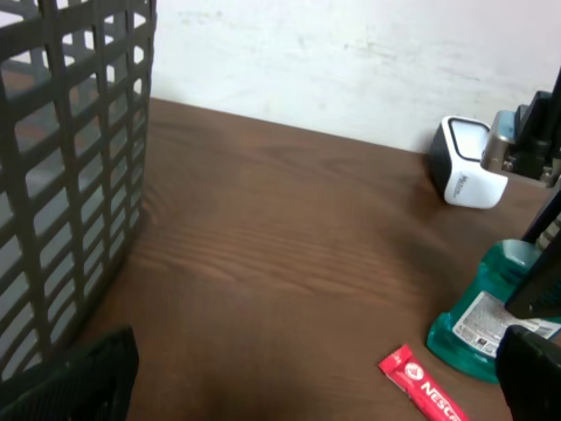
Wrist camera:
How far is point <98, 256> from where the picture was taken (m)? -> 0.270 m from the camera.
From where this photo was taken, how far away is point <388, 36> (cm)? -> Maybe 53.9 cm.
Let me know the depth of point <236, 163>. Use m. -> 0.518 m.
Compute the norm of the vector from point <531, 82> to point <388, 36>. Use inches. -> Straight line: 9.4 in.
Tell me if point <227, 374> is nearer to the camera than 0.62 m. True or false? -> True
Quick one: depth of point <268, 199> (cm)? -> Its depth is about 46.4 cm.
